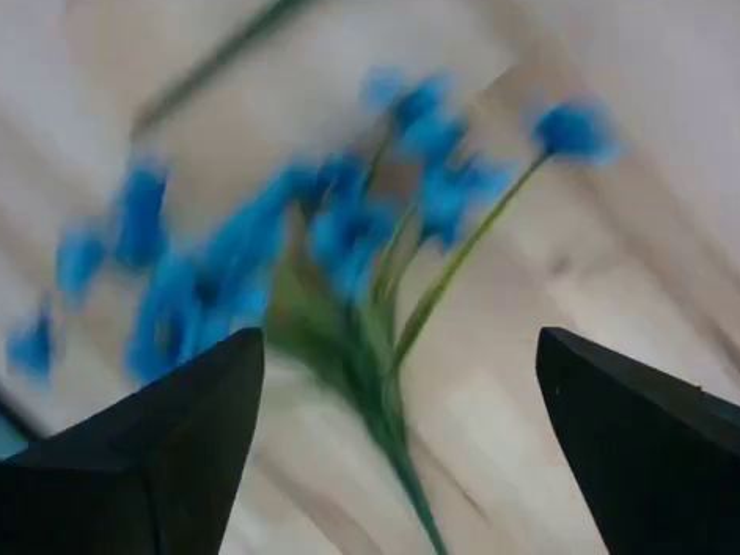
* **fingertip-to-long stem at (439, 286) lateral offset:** 2.1 centimeters right
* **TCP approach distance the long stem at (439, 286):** 10.6 centimeters
